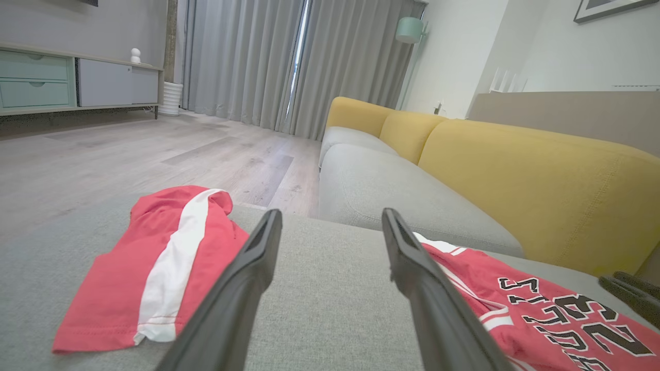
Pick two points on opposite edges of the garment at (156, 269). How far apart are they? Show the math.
Actual span: about 20.8 cm
Endpoints: (97, 351), (215, 189)
Span in the image = sqrt((215 - 97)^2 + (351 - 189)^2) = 200 px
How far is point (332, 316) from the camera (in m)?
0.249
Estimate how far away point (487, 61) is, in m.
1.677
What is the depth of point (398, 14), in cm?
319.5
